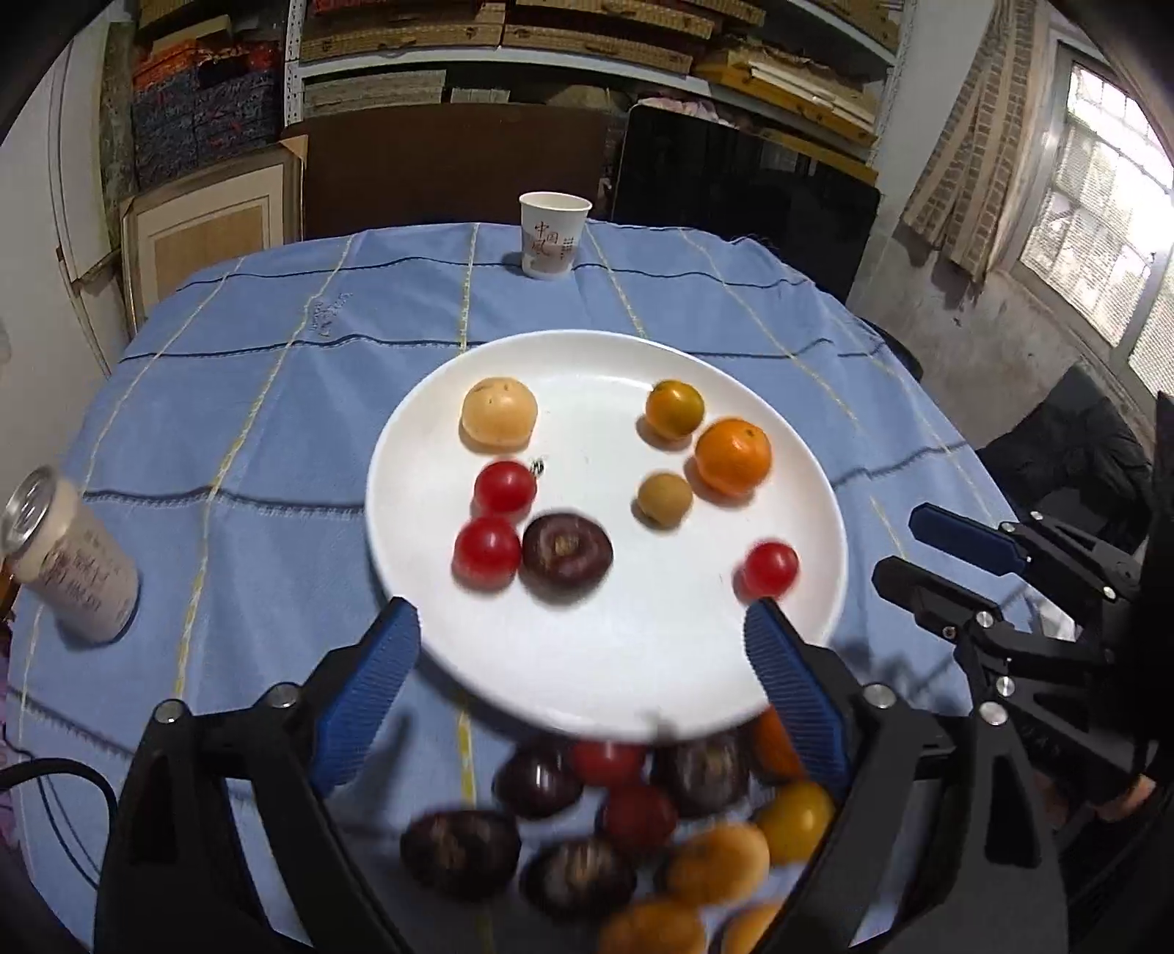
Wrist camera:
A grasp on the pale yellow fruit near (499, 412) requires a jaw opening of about 41 millimetres.
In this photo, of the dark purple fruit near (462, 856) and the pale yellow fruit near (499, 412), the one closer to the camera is the dark purple fruit.
